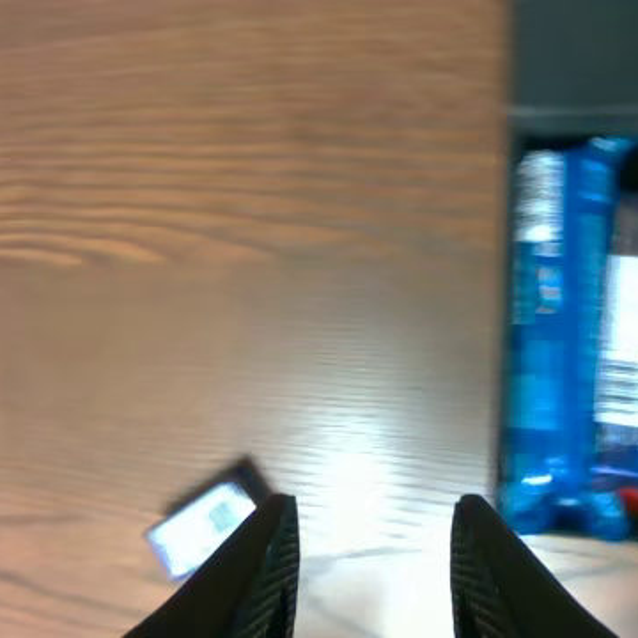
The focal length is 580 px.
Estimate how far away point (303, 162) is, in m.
0.339
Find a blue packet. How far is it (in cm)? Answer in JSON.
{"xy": [567, 178], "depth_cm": 24.3}
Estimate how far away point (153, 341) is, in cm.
37.7
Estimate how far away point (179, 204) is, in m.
0.360
